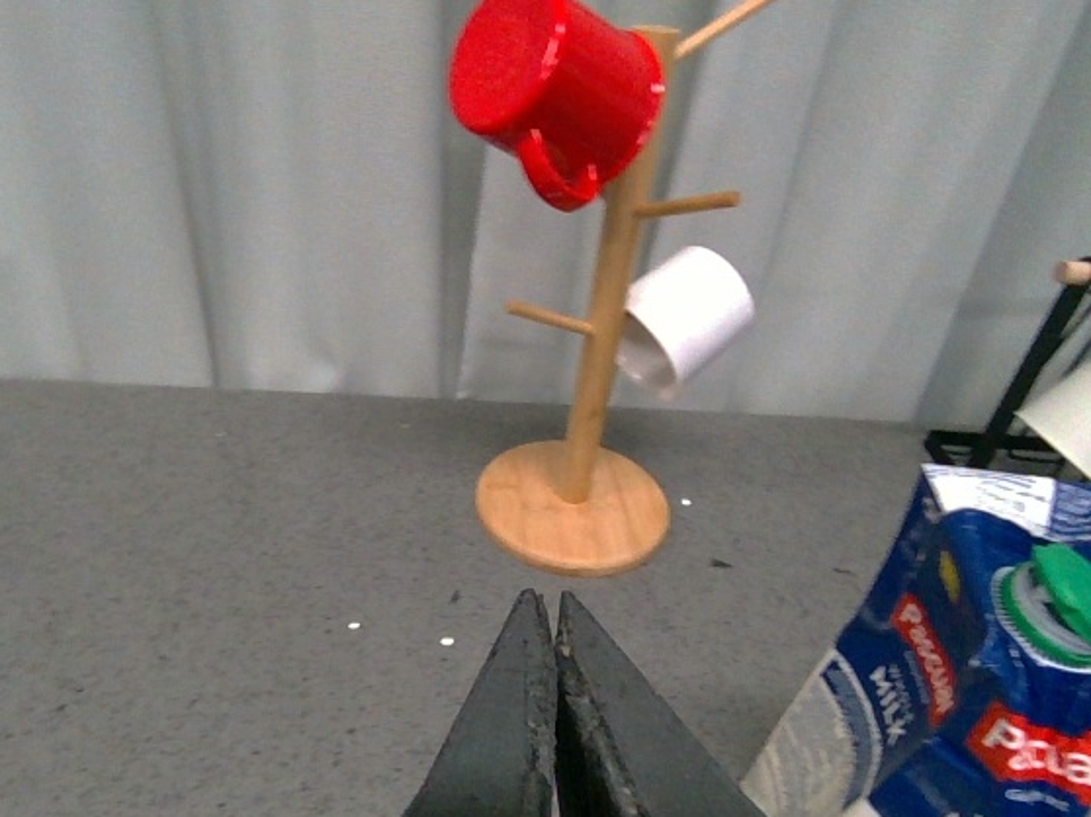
How long is the cup seen at x=689, y=307?
3.5 inches end to end.
How wide is the cup seen at x=689, y=307, for grasping purposes?
I'd put it at 2.4 inches.
i need the depth for the cup seen at x=689, y=307
I'd estimate 17.5 inches.
